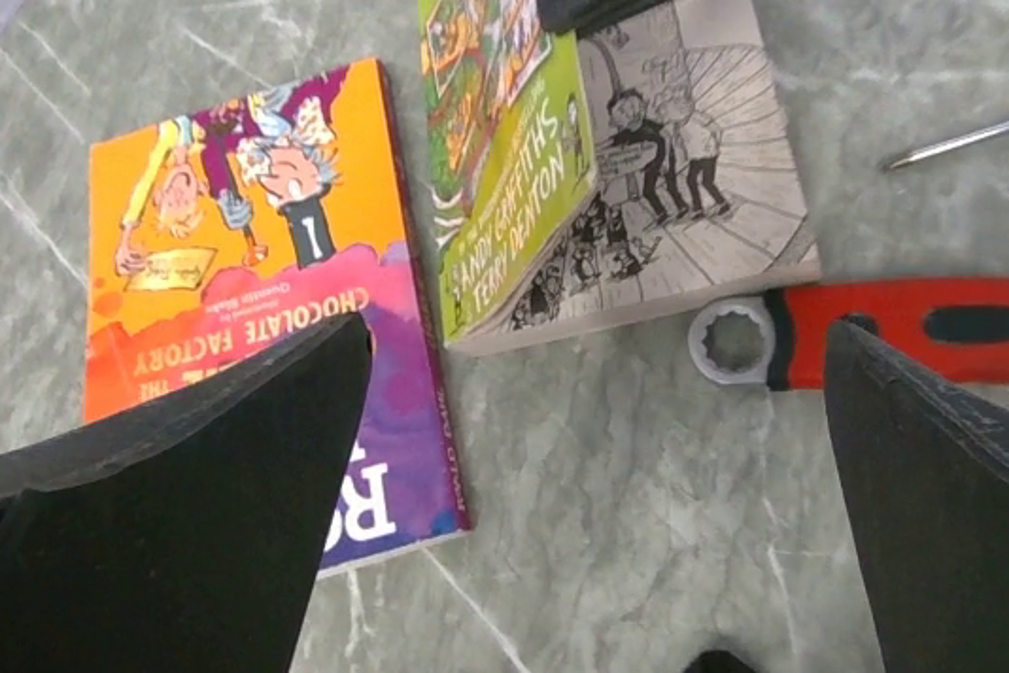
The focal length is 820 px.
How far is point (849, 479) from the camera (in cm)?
13.3
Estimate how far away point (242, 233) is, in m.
0.321
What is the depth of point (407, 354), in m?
0.293
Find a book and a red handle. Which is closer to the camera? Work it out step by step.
Book: pixel (248, 205), depth ≈ 32.5 cm
Red handle: pixel (992, 331), depth ≈ 25.4 cm
Comparison: 25.4 < 32.5
Closer: red handle
